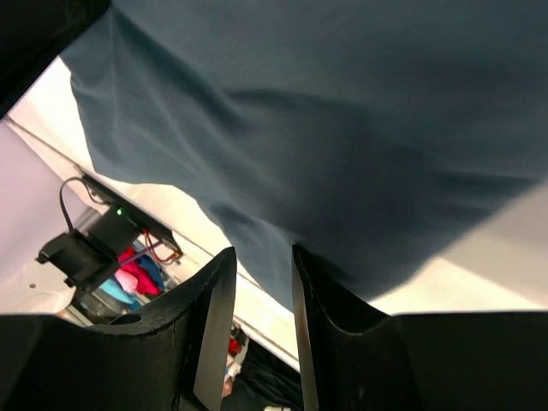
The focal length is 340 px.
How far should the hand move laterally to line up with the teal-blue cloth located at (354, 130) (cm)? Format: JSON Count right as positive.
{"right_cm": 2.7}

